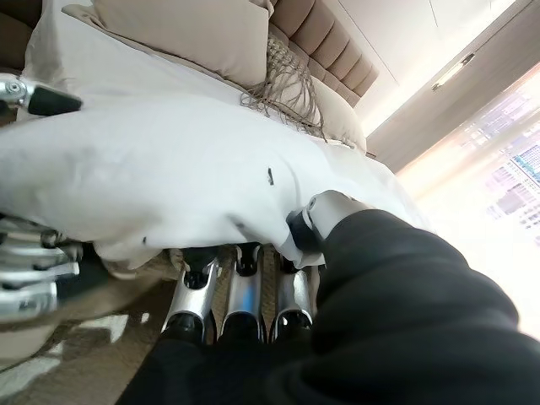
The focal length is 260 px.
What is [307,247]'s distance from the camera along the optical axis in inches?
3.85

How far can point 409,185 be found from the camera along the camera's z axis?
9.348 ft

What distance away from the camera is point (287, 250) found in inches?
3.80

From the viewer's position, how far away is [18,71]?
577 mm

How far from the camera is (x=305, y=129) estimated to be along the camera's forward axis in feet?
4.086

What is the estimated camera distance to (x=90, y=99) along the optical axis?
1.498 ft

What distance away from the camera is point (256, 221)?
0.277ft

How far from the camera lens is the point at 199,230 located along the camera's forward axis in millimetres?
79

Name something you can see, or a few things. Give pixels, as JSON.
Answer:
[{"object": "padded headboard", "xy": [329, 51]}, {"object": "fringed throw", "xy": [283, 83]}, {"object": "beige cushion", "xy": [186, 34]}, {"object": "white cloth", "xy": [151, 177]}]
